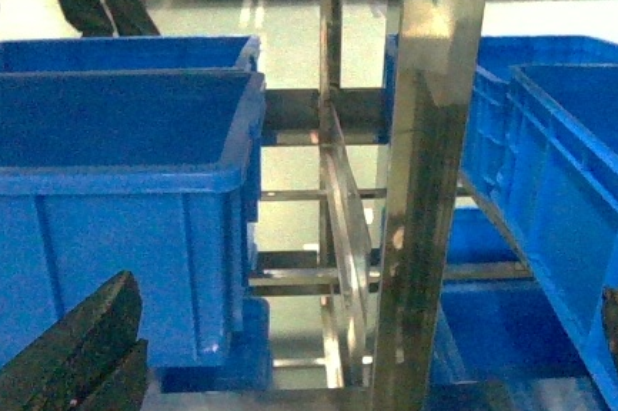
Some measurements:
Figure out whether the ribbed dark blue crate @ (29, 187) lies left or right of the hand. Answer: left
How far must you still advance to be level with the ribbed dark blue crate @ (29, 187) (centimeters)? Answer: about 23.0 centimeters
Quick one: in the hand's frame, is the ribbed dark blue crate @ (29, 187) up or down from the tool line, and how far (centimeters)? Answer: down by 13.7 centimeters
